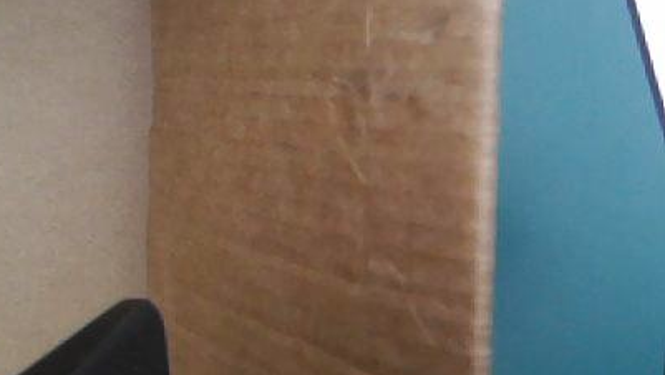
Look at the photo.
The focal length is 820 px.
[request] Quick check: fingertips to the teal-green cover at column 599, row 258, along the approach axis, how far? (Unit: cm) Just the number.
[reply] 7.9
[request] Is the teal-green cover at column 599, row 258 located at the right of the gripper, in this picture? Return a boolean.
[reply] true
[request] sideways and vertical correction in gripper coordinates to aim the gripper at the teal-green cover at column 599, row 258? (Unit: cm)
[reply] 4.8 to the right, then 2.7 down
